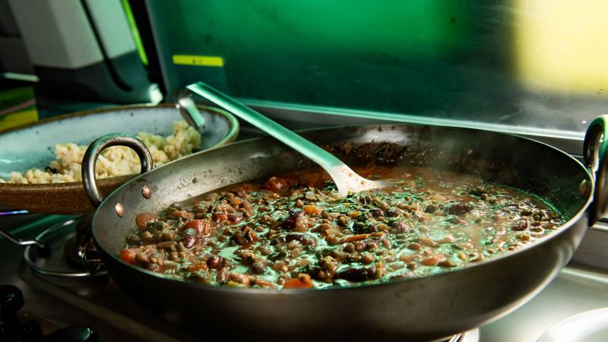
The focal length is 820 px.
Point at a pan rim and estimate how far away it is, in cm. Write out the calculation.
Pixel: (373, 283)
Opposite edges: (99, 245), (590, 200)
Span in pixels = sqrt((590 - 99)^2 + (245 - 200)^2) = 493 px
Real span: about 31.2 cm
Depth = focal length * real span / span in pixels = 820 * 31.2 / 493 = 51.9 cm
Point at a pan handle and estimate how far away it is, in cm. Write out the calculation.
Pixel: (96, 153)
Opposite edges: (83, 182), (137, 138)
Span in pixels = sqrt((137 - 83)^2 + (182 - 138)^2) = 70 px
Real span: about 5.3 cm
Depth = focal length * real span / span in pixels = 820 * 5.3 / 70 = 62.1 cm
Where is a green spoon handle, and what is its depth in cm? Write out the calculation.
Pixel: (267, 126)
Opposite edges: (192, 83), (341, 166)
Span in pixels = sqrt((341 - 192)^2 + (166 - 83)^2) = 171 px
Real span: about 15.3 cm
Depth = focal length * real span / span in pixels = 820 * 15.3 / 171 = 73.4 cm
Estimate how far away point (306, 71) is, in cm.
89.1
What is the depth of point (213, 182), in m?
0.75
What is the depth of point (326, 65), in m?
0.87
